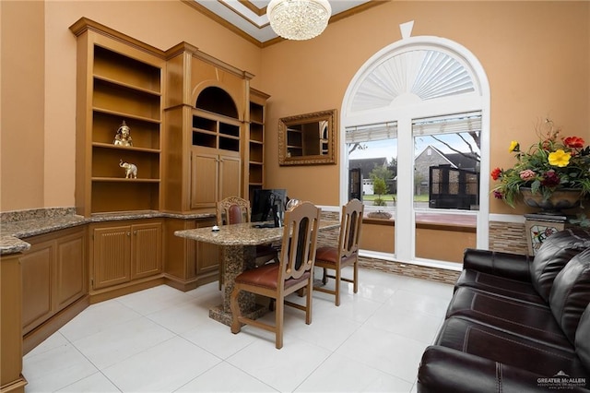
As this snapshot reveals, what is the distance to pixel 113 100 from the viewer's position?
129 inches

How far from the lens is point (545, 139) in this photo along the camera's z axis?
2988 millimetres

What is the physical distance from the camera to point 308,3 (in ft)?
8.01

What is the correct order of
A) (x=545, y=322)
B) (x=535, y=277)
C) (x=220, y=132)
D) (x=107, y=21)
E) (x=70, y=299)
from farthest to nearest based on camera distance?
1. (x=220, y=132)
2. (x=107, y=21)
3. (x=70, y=299)
4. (x=535, y=277)
5. (x=545, y=322)

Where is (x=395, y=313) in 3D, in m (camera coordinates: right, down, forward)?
(0.97, 1.13, 2.69)

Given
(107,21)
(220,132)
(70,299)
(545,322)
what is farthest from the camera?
(220,132)

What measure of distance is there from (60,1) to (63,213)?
7.06 feet

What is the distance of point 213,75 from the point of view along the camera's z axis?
3.67 metres

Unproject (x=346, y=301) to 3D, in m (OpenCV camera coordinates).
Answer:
(0.55, 1.12, 2.98)

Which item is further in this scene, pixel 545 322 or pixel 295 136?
pixel 295 136

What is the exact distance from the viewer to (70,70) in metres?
2.91

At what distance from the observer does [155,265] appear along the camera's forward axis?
11.1 ft

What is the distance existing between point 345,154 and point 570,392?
3777 mm

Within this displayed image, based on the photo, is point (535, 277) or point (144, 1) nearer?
point (535, 277)

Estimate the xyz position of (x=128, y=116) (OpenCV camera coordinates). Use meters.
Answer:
(-1.91, -0.91, 3.19)

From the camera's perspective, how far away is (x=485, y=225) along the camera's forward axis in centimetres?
333

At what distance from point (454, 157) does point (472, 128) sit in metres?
0.39

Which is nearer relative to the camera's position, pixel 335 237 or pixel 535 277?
pixel 535 277

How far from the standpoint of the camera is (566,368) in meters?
1.15

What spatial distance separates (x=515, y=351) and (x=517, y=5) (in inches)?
148

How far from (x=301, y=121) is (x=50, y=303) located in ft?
12.7

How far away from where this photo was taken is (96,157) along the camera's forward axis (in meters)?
3.19

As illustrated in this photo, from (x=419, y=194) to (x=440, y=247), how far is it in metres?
0.77
